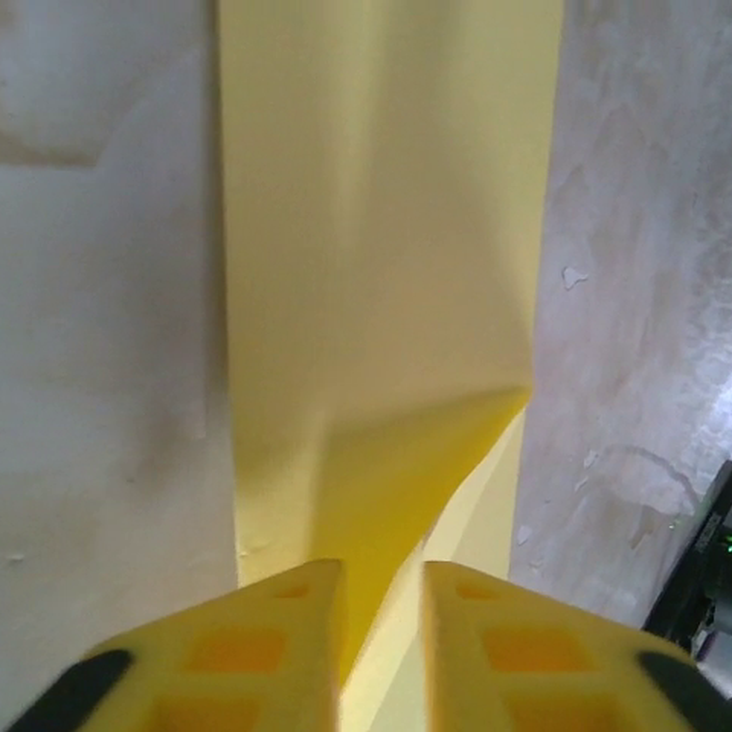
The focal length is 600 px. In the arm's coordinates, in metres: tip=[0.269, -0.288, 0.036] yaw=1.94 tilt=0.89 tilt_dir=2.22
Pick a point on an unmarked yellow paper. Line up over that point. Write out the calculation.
Unmarked yellow paper: pixel (386, 122)
Spot straight below the gripper: (291, 544)
Gap right in the image ~ 0.023 m
Gap up in the image ~ 0.074 m
Image right, in the arm's axes = (cos(yaw), sin(yaw)) = (cos(1.94), sin(1.94)) = (-0.361, 0.933)
Image up, in the arm's axes = (-sin(yaw), cos(yaw)) = (-0.933, -0.361)
Move = gap right * image right + gap up * image up = 0.023 * (-0.361, 0.933) + 0.074 * (-0.933, -0.361) = (-0.077, -0.005) m
New position = tip + move = (0.269, -0.288) + (-0.077, -0.005) = (0.192, -0.293) m
Length of the move = sqrt((-0.077)**2 + (-0.005)**2) = 0.077 m
Already lined up (within 0.02 m)? 0.077 >= 0.02, so no
